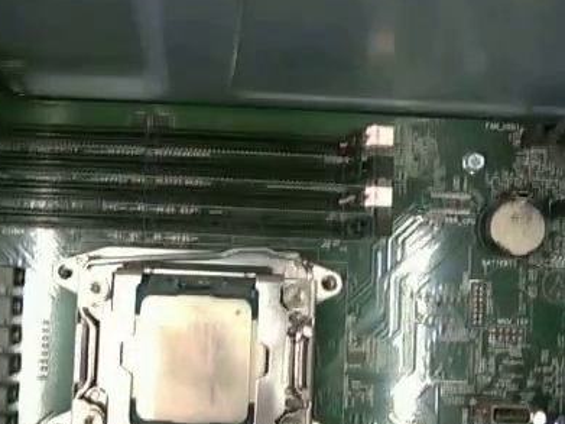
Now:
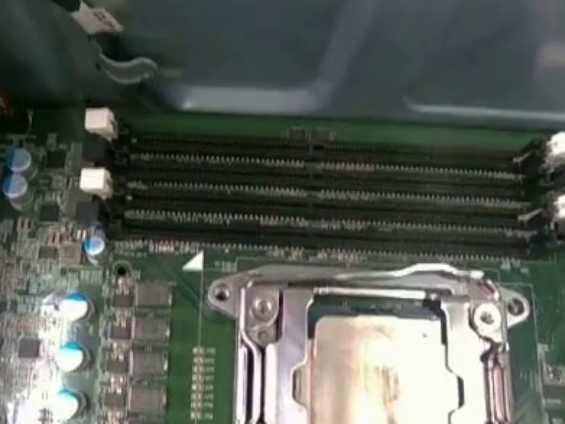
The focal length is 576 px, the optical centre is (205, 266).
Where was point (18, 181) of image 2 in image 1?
out of view
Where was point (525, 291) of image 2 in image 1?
[340, 268]
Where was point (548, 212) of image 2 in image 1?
[359, 199]
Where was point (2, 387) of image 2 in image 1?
out of view
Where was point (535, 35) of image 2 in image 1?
[324, 47]
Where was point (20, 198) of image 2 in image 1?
out of view
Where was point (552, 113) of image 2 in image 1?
[380, 99]
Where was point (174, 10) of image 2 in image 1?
out of view
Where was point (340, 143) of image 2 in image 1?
[178, 129]
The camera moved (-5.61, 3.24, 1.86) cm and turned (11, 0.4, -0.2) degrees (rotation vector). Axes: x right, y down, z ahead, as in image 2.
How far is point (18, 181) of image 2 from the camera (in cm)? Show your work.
Match in image 1: out of view, so can't triangulate
Depth ≈ 18.0 cm
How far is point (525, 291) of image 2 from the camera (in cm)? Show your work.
Match in image 1: (340, 268)
Lens distortion: small
With the camera's turn undone = (340, 268) rotated by (-11, -0.4, 0.2) degrees = (338, 380)
Disparity in x = 338 - 525 = -187 px
Pixels from centre = 338 - 205 = 133 px
Depth = (focal length × move right - pixels from centre × move ahead) / disparity = (576 × (-5.61) - 133 × 1.86) / (-187) = (-3231.36 - 247.38) / (-187) = -3478.74 / (-187) = 18.6 cm
